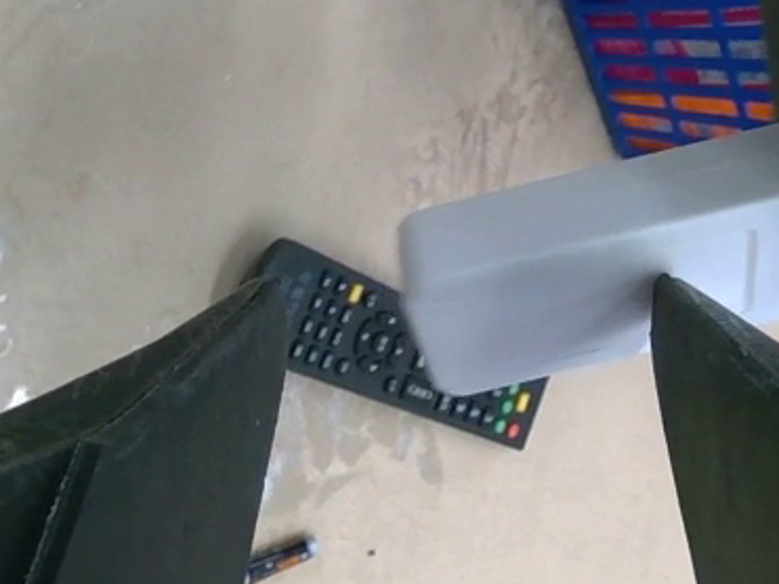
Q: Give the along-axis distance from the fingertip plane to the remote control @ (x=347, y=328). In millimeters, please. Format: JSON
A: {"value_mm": 92}
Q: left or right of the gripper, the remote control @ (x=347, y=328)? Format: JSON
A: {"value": "left"}
